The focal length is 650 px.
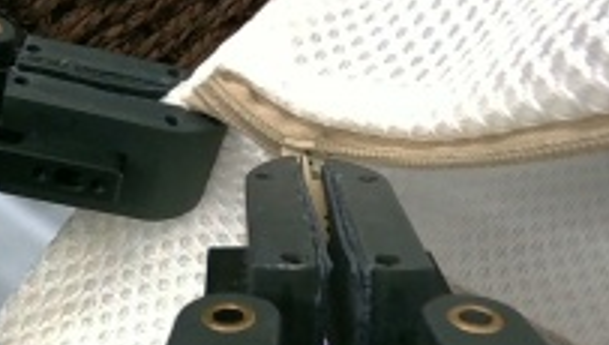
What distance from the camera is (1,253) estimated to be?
0.19 metres

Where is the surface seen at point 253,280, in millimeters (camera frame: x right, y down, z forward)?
(-6, 12, 75)

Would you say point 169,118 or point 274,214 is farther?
point 169,118

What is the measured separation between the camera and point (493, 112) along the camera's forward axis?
4.48 inches

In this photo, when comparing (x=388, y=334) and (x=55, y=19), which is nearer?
(x=388, y=334)

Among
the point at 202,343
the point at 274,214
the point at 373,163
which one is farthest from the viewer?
the point at 373,163

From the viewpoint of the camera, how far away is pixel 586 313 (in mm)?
128

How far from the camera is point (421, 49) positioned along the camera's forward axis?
0.346ft

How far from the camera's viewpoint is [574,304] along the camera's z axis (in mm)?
127

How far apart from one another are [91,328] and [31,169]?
0.107 ft

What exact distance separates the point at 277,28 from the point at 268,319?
0.06m

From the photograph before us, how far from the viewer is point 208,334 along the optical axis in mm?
66

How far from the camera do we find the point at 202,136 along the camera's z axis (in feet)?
0.35

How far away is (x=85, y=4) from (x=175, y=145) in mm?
87

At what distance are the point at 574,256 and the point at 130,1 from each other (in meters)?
0.13

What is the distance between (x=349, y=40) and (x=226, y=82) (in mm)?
21

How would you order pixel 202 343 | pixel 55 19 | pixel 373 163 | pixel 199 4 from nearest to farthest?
pixel 202 343 < pixel 373 163 < pixel 55 19 < pixel 199 4

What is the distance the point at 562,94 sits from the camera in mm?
108

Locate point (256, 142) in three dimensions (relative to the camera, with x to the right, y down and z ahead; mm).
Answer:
(-8, -5, 112)

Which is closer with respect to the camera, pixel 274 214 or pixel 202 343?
pixel 202 343

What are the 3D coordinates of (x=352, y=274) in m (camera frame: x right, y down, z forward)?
(0.005, 0.012, 0.077)

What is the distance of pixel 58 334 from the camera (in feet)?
0.41
